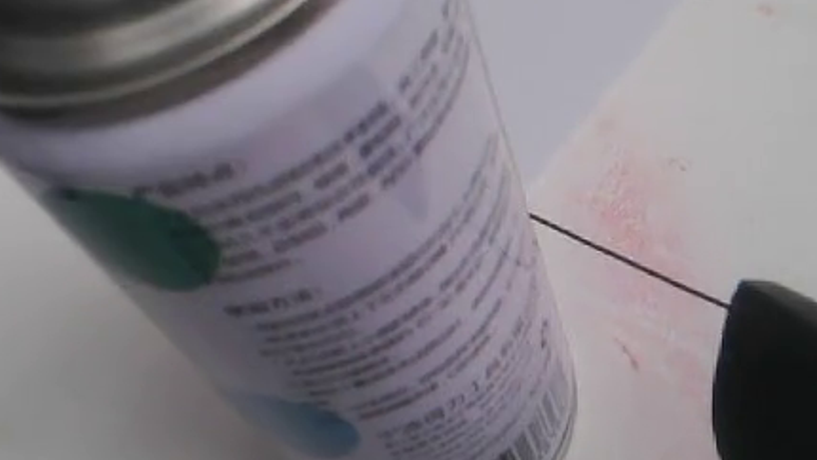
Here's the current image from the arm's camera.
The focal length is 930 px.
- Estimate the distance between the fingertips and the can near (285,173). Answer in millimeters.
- approx. 39 millimetres
